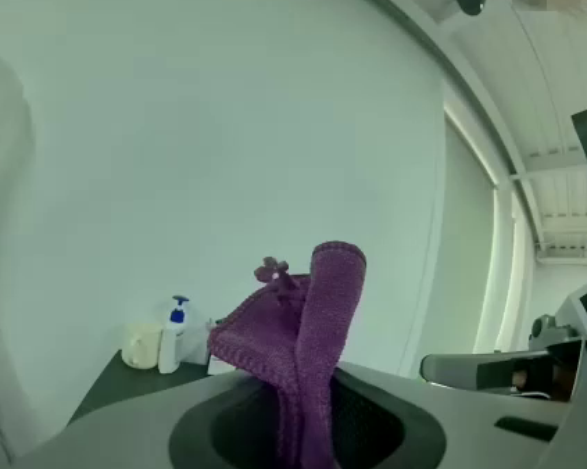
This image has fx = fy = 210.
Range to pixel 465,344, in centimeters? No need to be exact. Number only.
148
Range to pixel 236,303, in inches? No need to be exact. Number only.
21
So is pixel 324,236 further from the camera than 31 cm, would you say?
yes
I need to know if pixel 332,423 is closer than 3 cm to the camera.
no
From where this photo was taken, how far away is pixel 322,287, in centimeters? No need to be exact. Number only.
9
